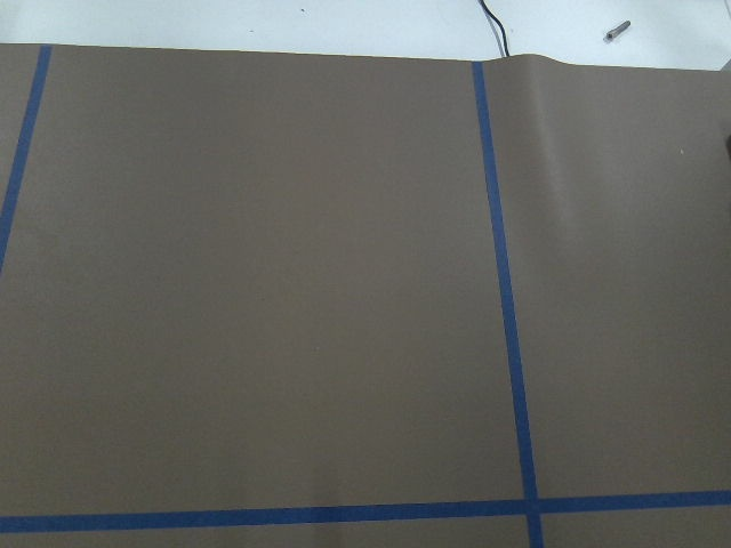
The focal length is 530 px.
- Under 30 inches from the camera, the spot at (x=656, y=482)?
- Yes
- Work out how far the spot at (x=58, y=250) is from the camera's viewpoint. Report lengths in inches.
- The depth is 16.4 inches.
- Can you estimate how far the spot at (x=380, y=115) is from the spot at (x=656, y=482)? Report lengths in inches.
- Just about 14.7 inches.
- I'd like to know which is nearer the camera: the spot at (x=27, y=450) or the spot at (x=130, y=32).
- The spot at (x=27, y=450) is nearer.
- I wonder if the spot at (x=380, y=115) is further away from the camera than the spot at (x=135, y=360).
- Yes
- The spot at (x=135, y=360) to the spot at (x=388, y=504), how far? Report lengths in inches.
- About 8.3 inches, straight-line.
